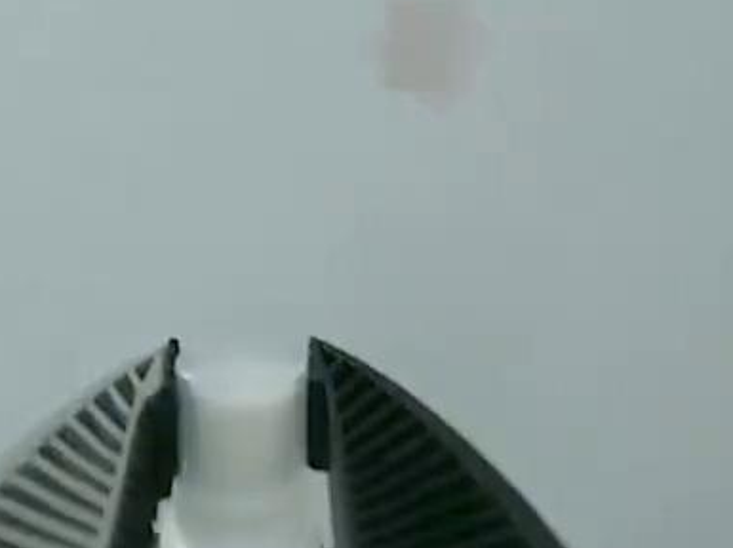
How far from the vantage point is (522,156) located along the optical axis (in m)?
0.59

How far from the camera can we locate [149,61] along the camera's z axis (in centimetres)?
48.4

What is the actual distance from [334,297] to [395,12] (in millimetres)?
189

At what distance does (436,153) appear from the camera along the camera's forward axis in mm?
568

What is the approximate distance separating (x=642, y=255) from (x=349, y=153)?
0.24 meters

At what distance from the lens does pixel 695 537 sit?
0.77 metres

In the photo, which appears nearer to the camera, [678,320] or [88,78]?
[88,78]

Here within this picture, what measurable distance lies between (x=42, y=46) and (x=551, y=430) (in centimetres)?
45.8

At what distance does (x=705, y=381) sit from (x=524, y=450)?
160 mm

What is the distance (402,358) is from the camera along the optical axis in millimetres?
610

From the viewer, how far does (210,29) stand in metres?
0.49

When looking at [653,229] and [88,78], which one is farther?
[653,229]

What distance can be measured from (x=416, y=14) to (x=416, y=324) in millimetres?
210

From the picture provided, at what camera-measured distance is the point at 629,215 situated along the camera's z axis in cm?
63.6

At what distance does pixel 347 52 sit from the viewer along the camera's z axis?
20.63 inches

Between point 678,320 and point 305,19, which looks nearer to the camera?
point 305,19

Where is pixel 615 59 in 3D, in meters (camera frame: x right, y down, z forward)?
(0.167, -0.145, 0.589)

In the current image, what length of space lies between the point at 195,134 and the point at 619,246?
0.32 m

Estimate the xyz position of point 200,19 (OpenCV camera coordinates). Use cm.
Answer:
(-9.6, -14.8, 48.7)

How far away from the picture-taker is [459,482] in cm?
9.7

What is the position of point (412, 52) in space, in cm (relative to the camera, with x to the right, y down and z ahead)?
(2.9, -14.0, 53.9)
